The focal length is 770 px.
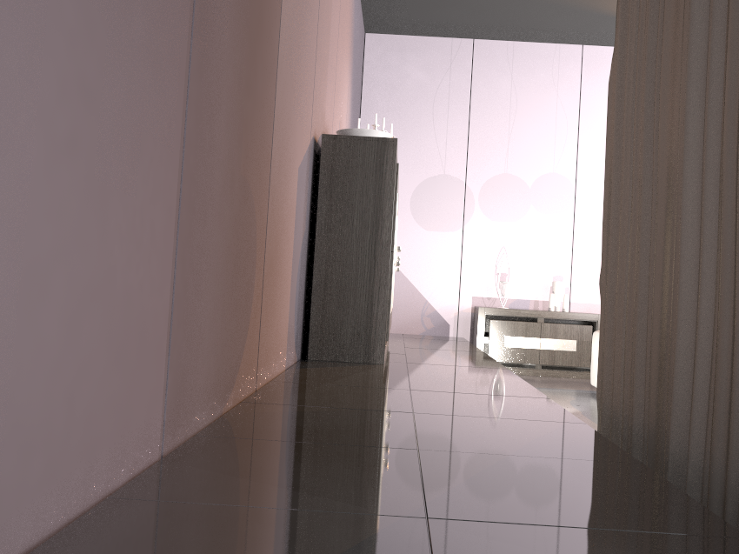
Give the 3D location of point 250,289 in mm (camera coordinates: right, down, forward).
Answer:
(-356, 36, 2325)

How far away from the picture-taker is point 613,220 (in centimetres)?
256

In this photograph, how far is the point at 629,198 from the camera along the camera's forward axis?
95.9 inches

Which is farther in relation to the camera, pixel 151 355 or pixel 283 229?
pixel 283 229

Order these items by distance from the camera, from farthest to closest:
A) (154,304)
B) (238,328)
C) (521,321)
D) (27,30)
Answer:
(521,321) → (238,328) → (154,304) → (27,30)

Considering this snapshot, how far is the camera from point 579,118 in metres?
6.96

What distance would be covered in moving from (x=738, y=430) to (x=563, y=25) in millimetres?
5568

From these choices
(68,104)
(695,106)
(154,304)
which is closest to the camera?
(68,104)

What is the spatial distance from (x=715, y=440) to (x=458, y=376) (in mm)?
1679

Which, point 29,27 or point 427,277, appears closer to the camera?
point 29,27

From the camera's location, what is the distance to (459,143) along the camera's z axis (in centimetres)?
699

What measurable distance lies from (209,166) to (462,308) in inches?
212

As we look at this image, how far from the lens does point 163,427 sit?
5.01 ft

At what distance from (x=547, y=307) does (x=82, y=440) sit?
6150 millimetres

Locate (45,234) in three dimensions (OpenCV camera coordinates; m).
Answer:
(-0.40, -0.05, 0.96)

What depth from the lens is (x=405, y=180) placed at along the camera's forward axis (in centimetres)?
700

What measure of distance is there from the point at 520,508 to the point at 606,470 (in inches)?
15.8

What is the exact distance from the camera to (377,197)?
3.65m

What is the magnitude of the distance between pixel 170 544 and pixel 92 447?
0.23 m

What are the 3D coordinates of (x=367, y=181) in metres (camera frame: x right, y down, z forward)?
(-0.01, -0.46, 3.65)

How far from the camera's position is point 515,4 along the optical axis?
20.1 feet

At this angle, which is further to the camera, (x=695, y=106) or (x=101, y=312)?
(x=695, y=106)

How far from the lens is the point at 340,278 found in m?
3.65
